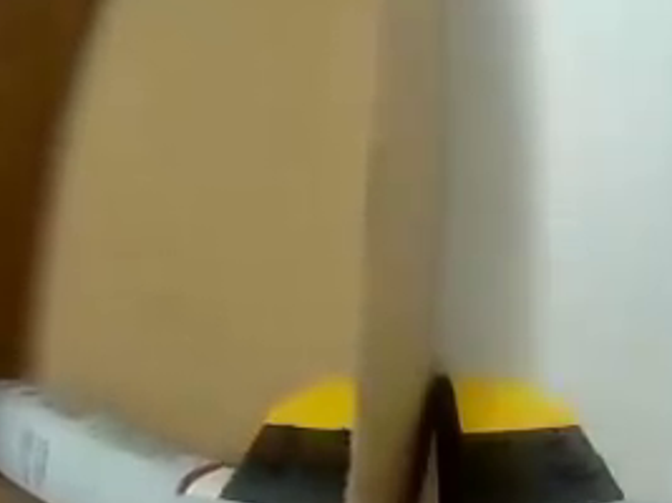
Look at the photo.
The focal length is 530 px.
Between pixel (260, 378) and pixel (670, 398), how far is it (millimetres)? 111 millimetres.
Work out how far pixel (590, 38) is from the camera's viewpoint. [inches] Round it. 5 inches.
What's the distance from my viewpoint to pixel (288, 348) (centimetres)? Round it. 15 centimetres.
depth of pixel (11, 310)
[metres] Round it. 0.17 metres.
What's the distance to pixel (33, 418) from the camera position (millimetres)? 135 millimetres.
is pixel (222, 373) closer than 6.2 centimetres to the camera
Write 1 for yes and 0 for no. 0
